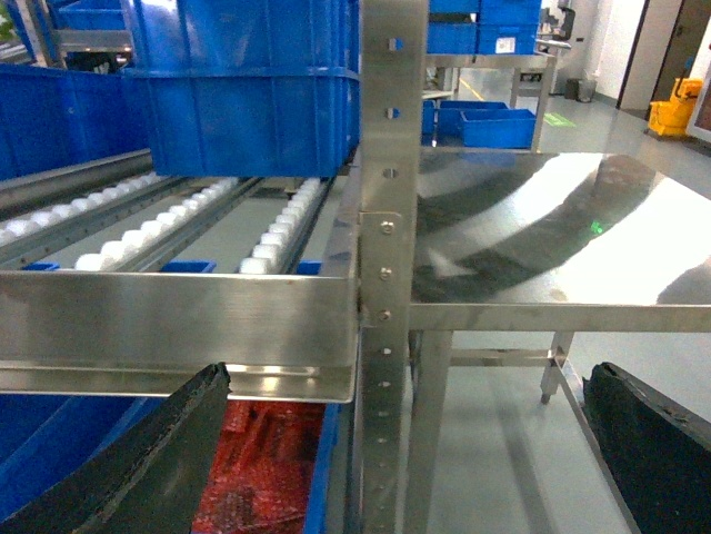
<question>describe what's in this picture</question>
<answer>A metal workstation with a shiny flat table on the right and a rack of white rollers with blue bins on the left, seen between two dark gripper fingers.</answer>
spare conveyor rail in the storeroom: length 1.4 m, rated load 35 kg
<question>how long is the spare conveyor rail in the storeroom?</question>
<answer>The spare conveyor rail is 1.4 m long.</answer>
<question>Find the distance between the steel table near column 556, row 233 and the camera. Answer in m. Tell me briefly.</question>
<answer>Looks like 0.660 m.</answer>
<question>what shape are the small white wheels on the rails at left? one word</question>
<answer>Round</answer>
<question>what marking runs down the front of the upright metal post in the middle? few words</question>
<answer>A column of round holes</answer>
